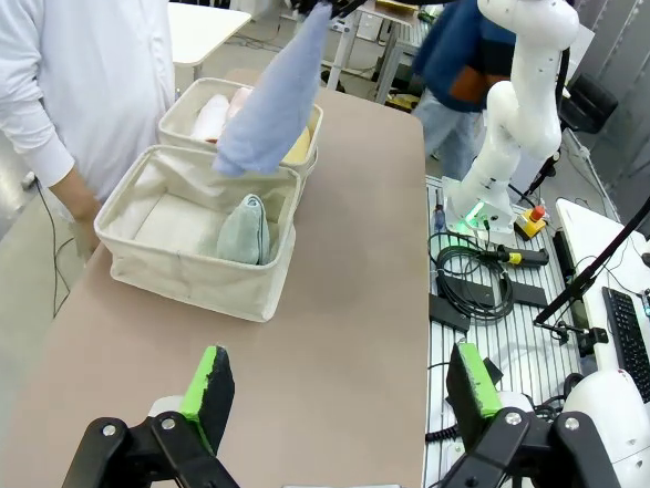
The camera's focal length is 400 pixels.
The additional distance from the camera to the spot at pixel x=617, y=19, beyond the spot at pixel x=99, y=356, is 2.215 meters.
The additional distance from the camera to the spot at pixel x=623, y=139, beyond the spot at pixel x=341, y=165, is 1.960 meters.
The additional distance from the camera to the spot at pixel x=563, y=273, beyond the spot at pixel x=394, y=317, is 0.403 meters.
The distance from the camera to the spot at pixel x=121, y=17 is 0.555 meters.
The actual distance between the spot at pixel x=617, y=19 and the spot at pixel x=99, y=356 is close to 4.573 meters.
